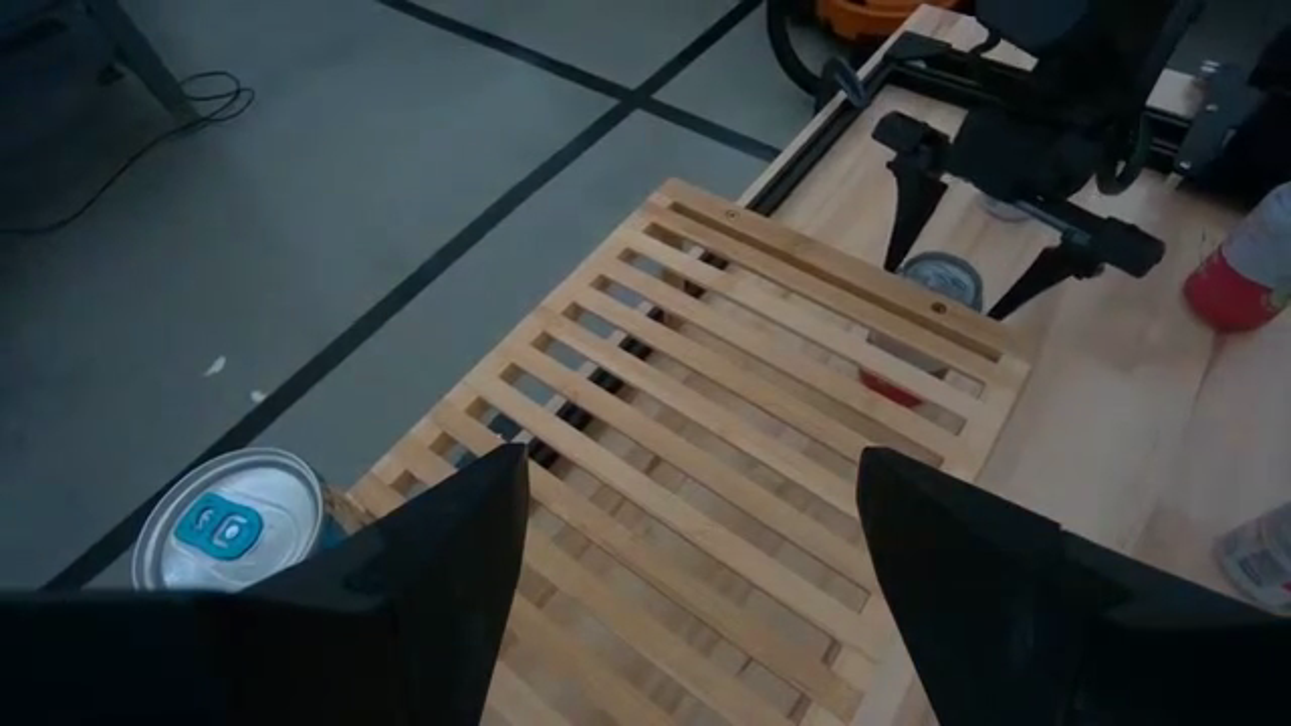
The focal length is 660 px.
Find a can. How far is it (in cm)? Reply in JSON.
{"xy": [235, 525], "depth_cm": 18.3}
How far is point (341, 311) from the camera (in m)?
1.751
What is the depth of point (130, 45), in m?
2.055
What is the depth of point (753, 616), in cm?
29.4
